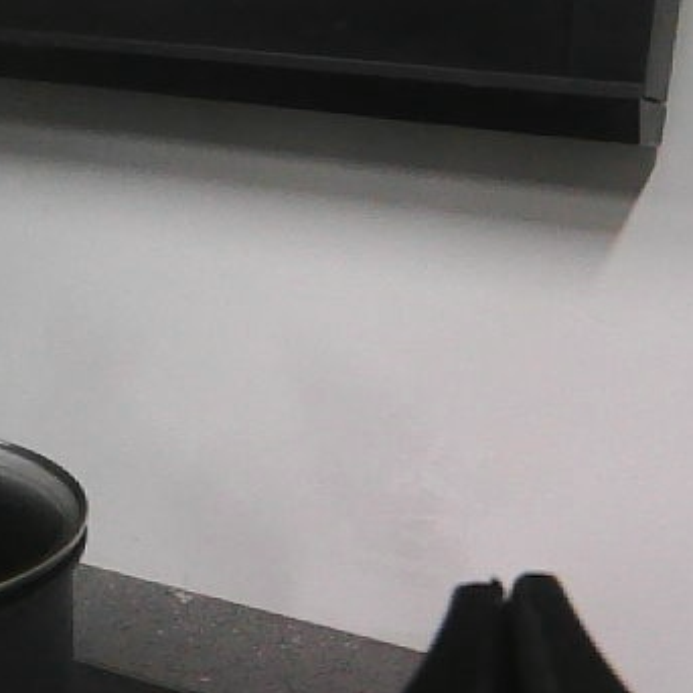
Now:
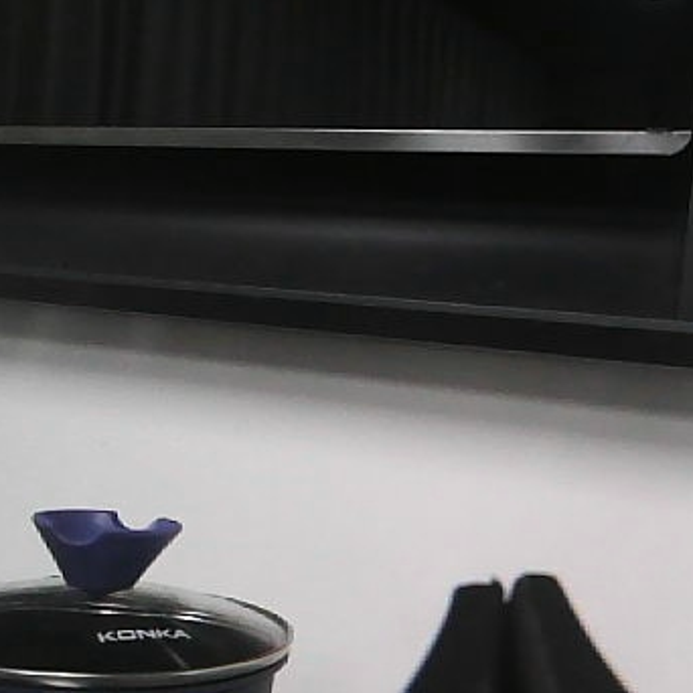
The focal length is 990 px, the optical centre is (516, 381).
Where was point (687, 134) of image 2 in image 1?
out of view
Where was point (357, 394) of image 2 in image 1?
[188, 166]
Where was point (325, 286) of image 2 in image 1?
[121, 30]
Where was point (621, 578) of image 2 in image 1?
[512, 378]
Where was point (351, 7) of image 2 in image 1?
out of view
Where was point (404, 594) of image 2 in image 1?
[270, 401]
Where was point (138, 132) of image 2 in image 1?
out of view
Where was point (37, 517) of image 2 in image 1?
out of view
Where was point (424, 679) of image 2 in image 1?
on the gripper
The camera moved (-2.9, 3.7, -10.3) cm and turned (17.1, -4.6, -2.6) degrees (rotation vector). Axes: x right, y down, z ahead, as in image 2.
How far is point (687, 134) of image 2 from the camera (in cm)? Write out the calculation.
In image 1: out of view, so can't triangulate
Depth ~ 56.7 cm
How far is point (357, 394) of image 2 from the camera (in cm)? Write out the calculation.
In image 1: (188, 166)
Lens distortion: small
Without the rotation = (188, 166) rotated by (-17.1, 4.6, 2.6) degrees = (283, 454)
Shift in x = 283 - 357 = -74 px
Pixels from centre = 283 - 516 = -233 px
Depth = (focal length * move right - pixels from centre * move ahead) / shift = (990 * (-2.9) - (-233) * (-10.3)) / (-74) = (-2871 - 2399.9) / (-74) = -5270.9 / (-74) = 71.2 cm
